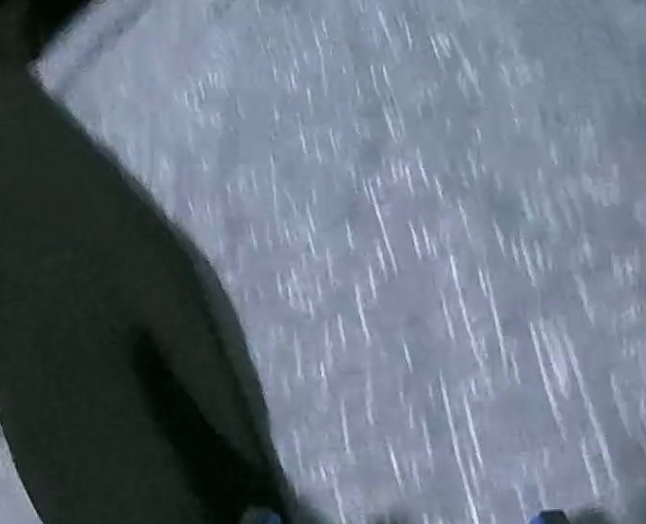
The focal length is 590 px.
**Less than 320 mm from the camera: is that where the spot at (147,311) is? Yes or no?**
Yes.

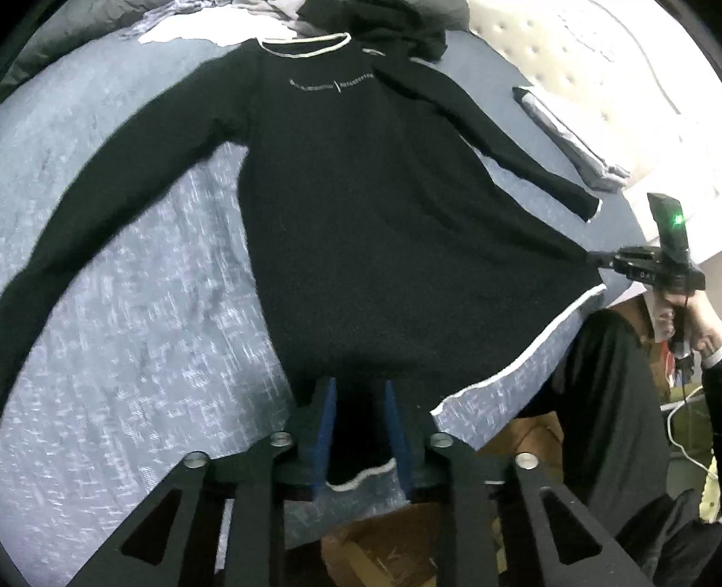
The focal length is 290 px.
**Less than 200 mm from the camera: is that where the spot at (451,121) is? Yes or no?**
No.

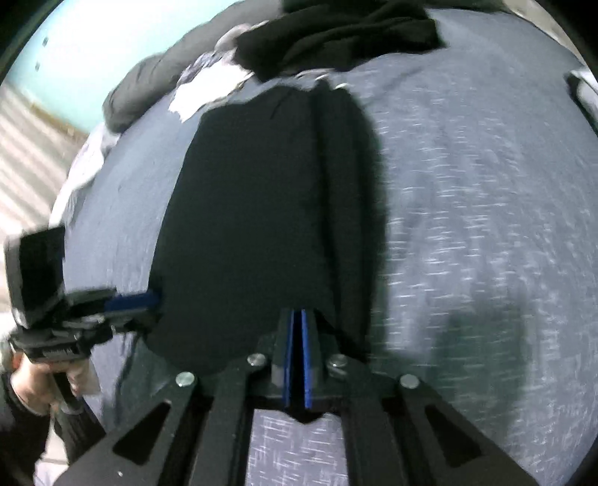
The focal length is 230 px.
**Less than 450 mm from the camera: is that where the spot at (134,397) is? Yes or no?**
Yes.

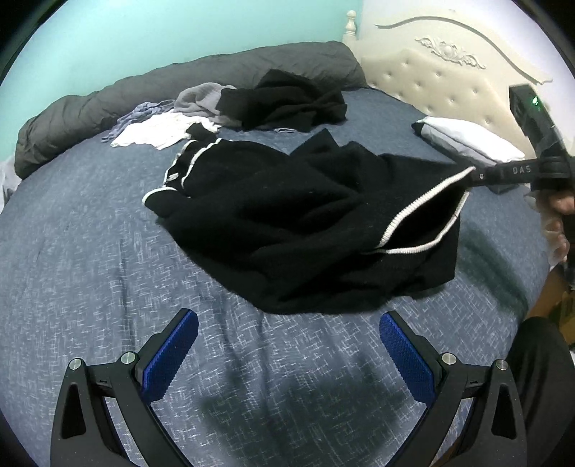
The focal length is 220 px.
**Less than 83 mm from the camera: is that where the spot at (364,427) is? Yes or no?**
No.

